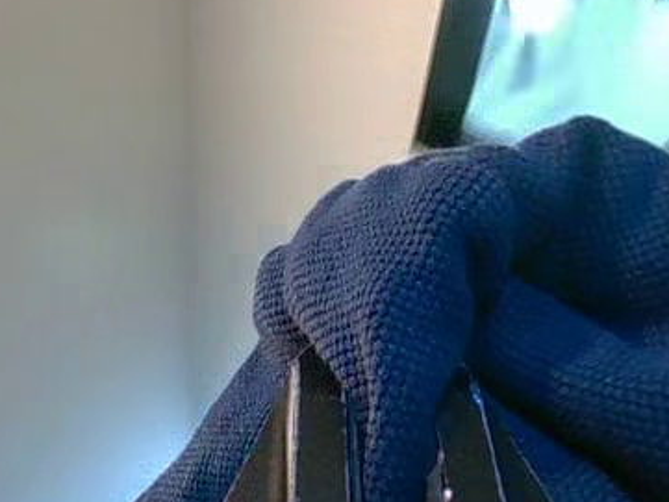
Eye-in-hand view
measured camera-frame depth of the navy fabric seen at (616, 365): 0.092 m.
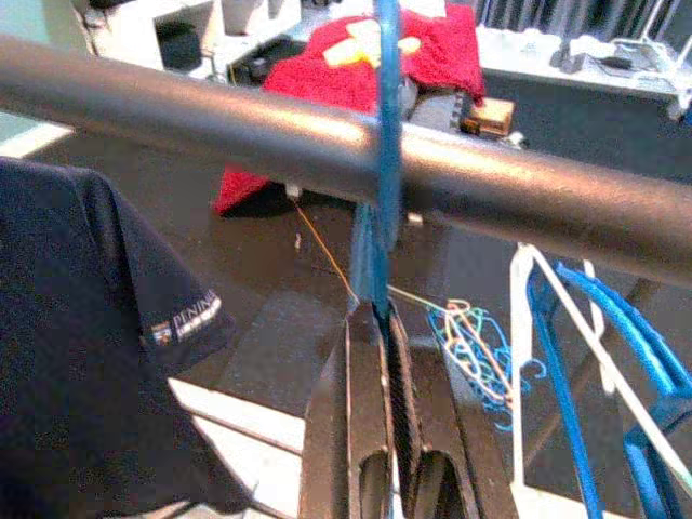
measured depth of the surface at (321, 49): 1.400 m.
